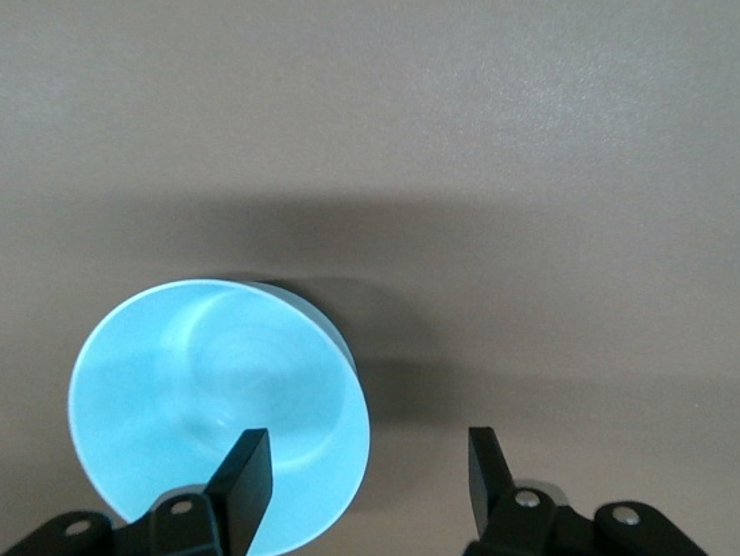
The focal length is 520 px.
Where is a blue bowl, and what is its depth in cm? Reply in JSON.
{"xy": [200, 360], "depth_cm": 23.2}
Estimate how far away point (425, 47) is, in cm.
20.2
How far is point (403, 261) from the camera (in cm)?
21.9
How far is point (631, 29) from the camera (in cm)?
19.6
